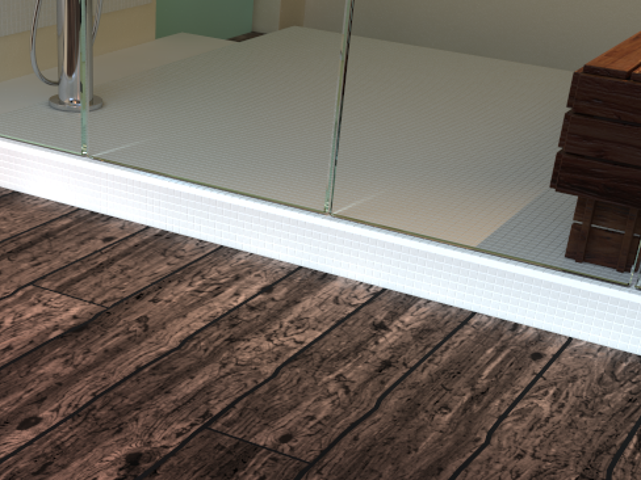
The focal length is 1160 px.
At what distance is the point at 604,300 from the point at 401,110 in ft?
1.88

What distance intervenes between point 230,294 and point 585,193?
30.1 inches

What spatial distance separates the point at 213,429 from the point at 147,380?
21 cm

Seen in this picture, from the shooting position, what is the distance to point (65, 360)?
2177mm

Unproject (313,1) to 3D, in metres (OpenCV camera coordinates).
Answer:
(-0.02, -0.50, 2.49)

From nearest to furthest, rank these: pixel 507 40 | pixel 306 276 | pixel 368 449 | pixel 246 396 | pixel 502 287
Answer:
pixel 368 449 < pixel 246 396 < pixel 507 40 < pixel 502 287 < pixel 306 276

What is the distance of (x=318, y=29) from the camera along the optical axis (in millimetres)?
2506

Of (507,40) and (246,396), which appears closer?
(246,396)

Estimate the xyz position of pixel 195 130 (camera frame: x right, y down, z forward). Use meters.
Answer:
(-0.29, -0.26, 2.74)

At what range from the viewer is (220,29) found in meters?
2.62

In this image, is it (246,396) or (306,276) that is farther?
(306,276)

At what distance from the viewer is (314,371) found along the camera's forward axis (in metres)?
2.21

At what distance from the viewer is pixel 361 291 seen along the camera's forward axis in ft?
8.48

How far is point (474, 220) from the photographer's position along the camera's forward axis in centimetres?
249

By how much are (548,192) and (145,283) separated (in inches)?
34.5

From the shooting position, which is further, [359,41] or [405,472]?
[359,41]

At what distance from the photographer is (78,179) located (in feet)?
9.56

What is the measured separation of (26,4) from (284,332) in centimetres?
110

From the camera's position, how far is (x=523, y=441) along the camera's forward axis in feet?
6.68

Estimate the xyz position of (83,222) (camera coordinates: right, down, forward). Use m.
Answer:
(-0.59, -0.04, 2.86)

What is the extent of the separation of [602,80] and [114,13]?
44.6 inches

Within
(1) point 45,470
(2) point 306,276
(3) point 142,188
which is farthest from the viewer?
(3) point 142,188

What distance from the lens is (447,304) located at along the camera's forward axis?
101 inches
